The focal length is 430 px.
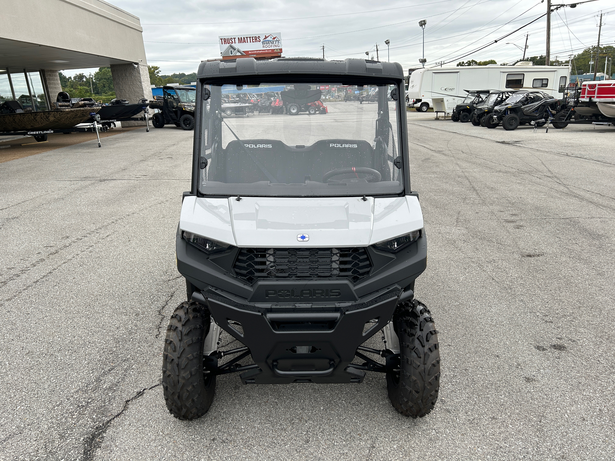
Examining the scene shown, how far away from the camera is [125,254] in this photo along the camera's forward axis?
5672mm

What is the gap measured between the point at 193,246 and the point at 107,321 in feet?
6.75

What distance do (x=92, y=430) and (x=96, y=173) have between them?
1018 centimetres

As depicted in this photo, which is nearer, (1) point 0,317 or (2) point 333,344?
(2) point 333,344

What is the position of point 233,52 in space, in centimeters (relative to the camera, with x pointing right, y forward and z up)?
(-65, 382, 157)

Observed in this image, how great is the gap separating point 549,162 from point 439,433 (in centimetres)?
1153

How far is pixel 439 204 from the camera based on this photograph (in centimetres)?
808

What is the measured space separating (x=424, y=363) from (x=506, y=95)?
2372cm

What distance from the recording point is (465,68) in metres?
28.6

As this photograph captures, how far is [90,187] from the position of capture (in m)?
9.81

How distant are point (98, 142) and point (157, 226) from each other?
12.7 m

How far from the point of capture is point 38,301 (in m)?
4.43

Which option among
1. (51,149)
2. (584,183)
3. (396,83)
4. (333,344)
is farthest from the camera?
(51,149)

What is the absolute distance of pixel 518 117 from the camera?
67.8 ft

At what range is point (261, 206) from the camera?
8.55 ft

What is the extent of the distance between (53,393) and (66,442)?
1.89 ft

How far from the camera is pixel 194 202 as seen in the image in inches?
107

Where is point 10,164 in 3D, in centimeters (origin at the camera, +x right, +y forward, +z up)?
(-896, 1312, 201)

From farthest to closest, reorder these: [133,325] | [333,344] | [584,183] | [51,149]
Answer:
[51,149] > [584,183] > [133,325] > [333,344]

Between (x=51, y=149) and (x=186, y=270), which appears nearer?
(x=186, y=270)

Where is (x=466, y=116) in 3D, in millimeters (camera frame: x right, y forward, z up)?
(9705, 26469, 6954)

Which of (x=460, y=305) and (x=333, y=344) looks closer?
(x=333, y=344)

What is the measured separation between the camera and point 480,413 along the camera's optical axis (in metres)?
2.78
